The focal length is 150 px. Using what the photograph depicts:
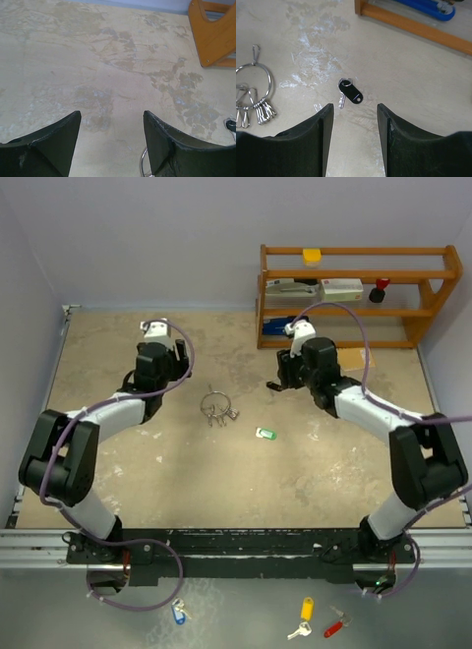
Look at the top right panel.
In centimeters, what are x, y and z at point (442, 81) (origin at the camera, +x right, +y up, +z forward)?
(15.7, 1.3, 25.6)

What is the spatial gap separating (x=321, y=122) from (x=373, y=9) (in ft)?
0.760

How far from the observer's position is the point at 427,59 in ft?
0.862

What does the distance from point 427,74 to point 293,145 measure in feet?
0.853

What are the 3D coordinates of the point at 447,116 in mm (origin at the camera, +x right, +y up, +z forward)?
(162, -49, 248)

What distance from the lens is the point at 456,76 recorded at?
0.842 feet

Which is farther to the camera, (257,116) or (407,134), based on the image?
(257,116)

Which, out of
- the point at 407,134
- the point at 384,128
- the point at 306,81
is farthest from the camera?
the point at 306,81

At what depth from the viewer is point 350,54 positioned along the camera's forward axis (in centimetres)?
26.9

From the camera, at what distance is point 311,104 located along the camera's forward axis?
10.19 inches

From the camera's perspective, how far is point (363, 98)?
0.844 ft

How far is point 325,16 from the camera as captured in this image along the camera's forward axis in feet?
0.924

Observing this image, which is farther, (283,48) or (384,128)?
(283,48)

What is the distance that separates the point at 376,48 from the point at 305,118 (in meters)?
0.177

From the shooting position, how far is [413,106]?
9.93 inches

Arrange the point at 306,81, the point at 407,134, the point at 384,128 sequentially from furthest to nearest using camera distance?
the point at 306,81 > the point at 384,128 > the point at 407,134

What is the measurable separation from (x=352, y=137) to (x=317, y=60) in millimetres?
151

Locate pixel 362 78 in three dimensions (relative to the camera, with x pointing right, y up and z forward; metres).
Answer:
(0.015, 0.017, 0.262)

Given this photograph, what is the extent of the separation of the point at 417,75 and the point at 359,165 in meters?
0.184

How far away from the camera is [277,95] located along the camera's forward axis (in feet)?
0.864

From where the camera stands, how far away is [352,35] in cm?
27.4

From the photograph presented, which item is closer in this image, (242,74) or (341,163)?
(341,163)
